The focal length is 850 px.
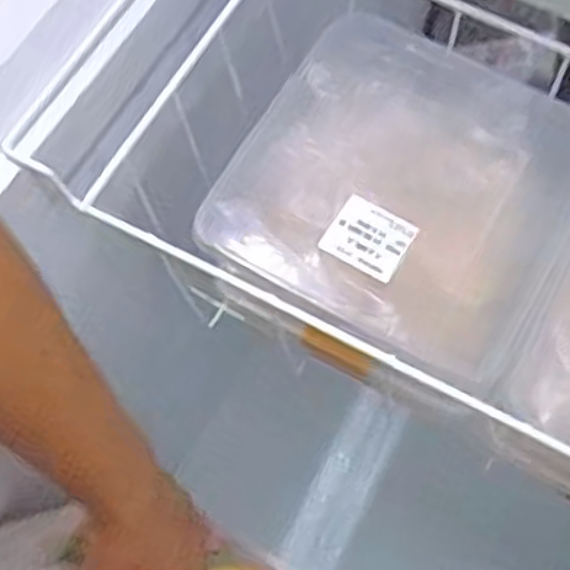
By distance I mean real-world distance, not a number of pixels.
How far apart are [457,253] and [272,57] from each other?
0.185 metres

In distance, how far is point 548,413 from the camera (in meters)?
0.445

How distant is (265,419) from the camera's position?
1.067 m

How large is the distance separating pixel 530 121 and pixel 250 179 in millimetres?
175

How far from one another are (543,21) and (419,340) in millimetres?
211

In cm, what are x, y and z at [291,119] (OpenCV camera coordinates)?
(0.5, -10.3, 53.4)

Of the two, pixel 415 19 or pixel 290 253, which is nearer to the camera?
pixel 290 253

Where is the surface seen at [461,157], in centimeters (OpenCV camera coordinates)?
(10.8, -7.7, 51.2)

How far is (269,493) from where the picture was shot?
3.429ft

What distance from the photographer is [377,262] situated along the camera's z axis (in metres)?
0.487

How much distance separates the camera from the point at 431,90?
53.3 cm

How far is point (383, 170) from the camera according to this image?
0.517 m

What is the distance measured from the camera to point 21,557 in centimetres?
52.6

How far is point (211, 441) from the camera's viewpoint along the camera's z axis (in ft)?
3.561

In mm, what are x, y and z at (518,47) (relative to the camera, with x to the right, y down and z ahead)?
(147, -149, 530)

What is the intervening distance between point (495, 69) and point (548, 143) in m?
0.066

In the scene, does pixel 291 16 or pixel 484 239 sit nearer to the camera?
pixel 484 239

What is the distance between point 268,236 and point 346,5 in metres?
0.173

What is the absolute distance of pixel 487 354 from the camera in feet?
1.513

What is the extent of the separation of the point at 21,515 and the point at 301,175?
0.902ft
